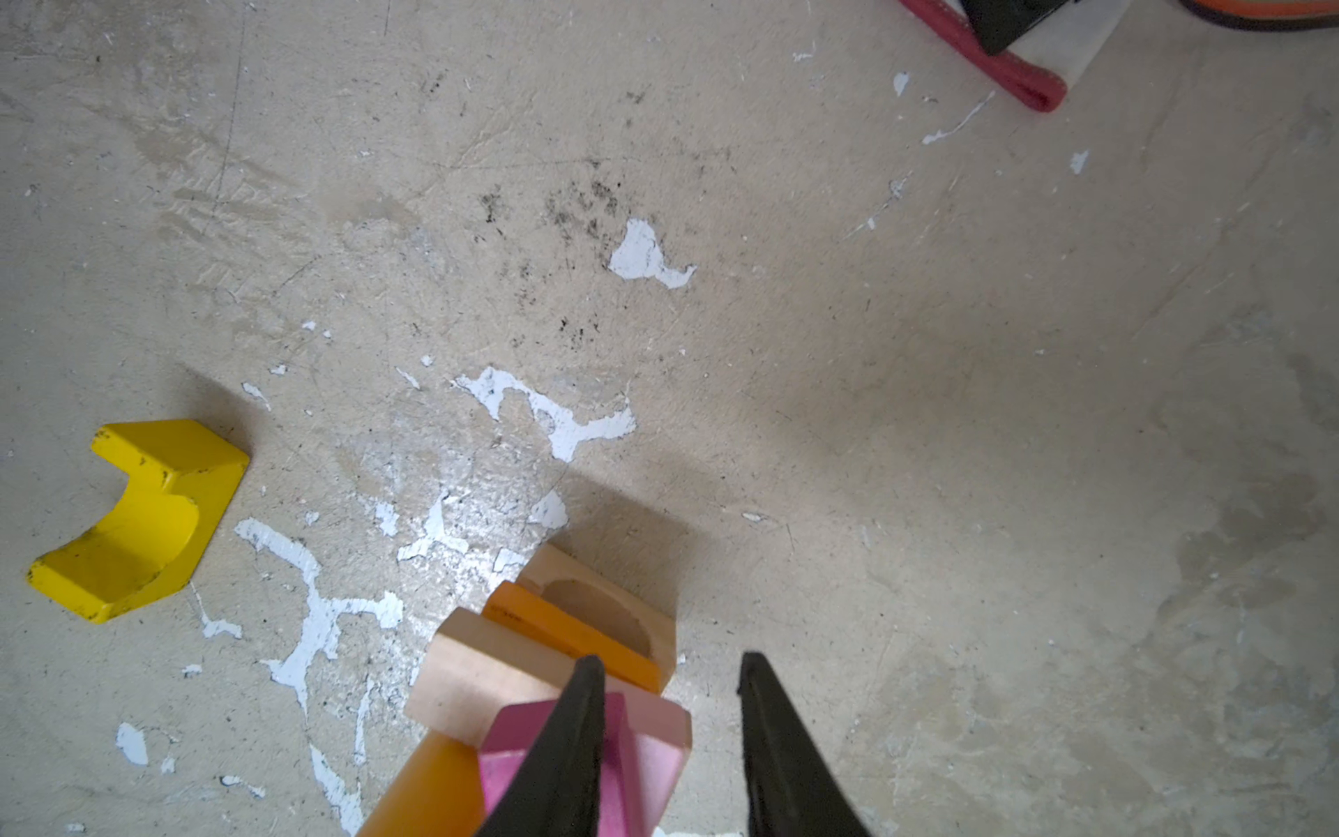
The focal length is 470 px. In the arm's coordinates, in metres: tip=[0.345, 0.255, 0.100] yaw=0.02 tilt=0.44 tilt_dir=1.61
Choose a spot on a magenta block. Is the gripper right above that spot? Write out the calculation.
Magenta block: pixel (629, 768)
Going straight down, the gripper lands at: (666, 550)
Offset right in the image ≈ -0.007 m
Offset up in the image ≈ -0.019 m
Image right, in the arm's axes = (cos(yaw), sin(yaw)) = (cos(0.02), sin(0.02)) = (1.000, 0.020)
Image up, in the arm's axes = (-sin(yaw), cos(yaw)) = (-0.020, 1.000)
Move = offset right × image right + offset up × image up = -0.007 × (1.000, 0.020) + (-0.019) × (-0.020, 1.000) = (-0.007, -0.019) m
Goal = tip + move = (0.345, 0.255) + (-0.007, -0.019) = (0.338, 0.236) m
Distance to move = √((-0.007)² + (-0.019)²) = 0.02025 m
Lined up (within 0.02 m)? 0.02025 ≥ 0.02, so no
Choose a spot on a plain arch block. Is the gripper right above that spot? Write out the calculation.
Plain arch block: pixel (601, 601)
Going straight down, the gripper lands at: (666, 550)
Offset right in the image ≈ -0.023 m
Offset up in the image ≈ -0.013 m
Image right, in the arm's axes = (cos(yaw), sin(yaw)) = (cos(0.02), sin(0.02)) = (1.000, 0.020)
Image up, in the arm's axes = (-sin(yaw), cos(yaw)) = (-0.020, 1.000)
Move = offset right × image right + offset up × image up = -0.023 × (1.000, 0.020) + (-0.013) × (-0.020, 1.000) = (-0.023, -0.013) m
Goal = tip + move = (0.345, 0.255) + (-0.023, -0.013) = (0.322, 0.242) m
Distance to move = √((-0.023)² + (-0.013)²) = 0.026 m
Lined up (within 0.02 m)? 0.026 ≥ 0.02, so no
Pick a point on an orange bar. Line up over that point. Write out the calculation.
Orange bar: pixel (573, 636)
Going straight down, the gripper lands at: (666, 550)
Offset right in the image ≈ -0.028 m
Offset up in the image ≈ -0.012 m
Image right, in the arm's axes = (cos(yaw), sin(yaw)) = (cos(0.02), sin(0.02)) = (1.000, 0.020)
Image up, in the arm's axes = (-sin(yaw), cos(yaw)) = (-0.020, 1.000)
Move = offset right × image right + offset up × image up = -0.028 × (1.000, 0.020) + (-0.012) × (-0.020, 1.000) = (-0.028, -0.013) m
Goal = tip + move = (0.345, 0.255) + (-0.028, -0.013) = (0.317, 0.242) m
Distance to move = √((-0.028)² + (-0.013)²) = 0.031 m
Lined up before moving (within 0.02 m)? 0.031 ≥ 0.02, so no
